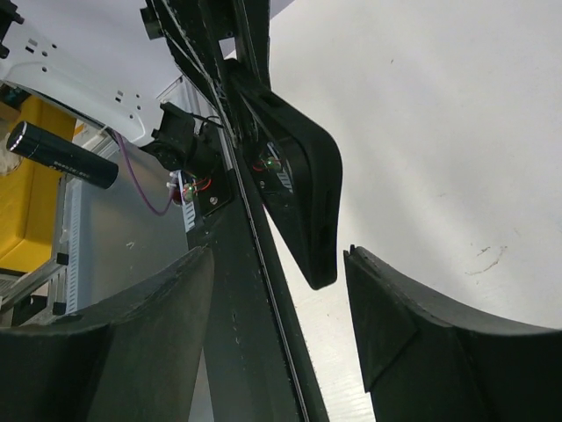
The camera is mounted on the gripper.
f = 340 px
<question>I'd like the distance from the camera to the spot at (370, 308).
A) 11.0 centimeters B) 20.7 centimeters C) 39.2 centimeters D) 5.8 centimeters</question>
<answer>A)</answer>
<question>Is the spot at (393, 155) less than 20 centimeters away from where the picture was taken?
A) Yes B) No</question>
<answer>B)</answer>
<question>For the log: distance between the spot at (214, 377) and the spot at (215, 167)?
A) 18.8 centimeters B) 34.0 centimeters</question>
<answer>B)</answer>
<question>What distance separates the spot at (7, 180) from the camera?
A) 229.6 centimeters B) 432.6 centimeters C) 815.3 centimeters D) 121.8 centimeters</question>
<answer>A)</answer>
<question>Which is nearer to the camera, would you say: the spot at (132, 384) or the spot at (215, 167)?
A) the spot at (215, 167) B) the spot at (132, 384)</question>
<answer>B)</answer>
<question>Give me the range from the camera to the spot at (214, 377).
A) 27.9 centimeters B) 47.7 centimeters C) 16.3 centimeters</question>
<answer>B)</answer>
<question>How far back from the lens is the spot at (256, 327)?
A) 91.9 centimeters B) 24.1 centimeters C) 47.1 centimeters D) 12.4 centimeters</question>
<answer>C)</answer>
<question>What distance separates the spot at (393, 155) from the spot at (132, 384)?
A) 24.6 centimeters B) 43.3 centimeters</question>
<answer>B)</answer>
